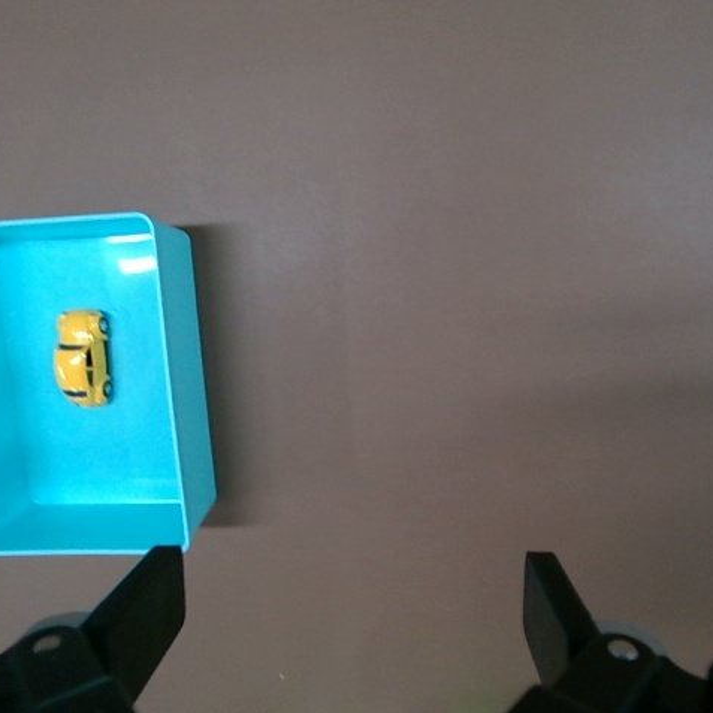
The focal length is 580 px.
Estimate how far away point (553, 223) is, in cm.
58.0
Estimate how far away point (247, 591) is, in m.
0.670
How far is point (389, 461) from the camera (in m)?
0.633
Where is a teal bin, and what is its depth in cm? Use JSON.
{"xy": [47, 474], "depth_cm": 66.5}
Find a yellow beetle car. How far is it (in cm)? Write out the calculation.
Position in the image: (82, 374)
Endpoints: (79, 309), (84, 405)
Span in the image = sqrt((84 - 79)^2 + (405 - 309)^2) = 96 px
Physical span: about 10.2 cm
Distance from the camera = focal length * physical span / span in the image = 580 * 10.2 / 96 = 61.6 cm
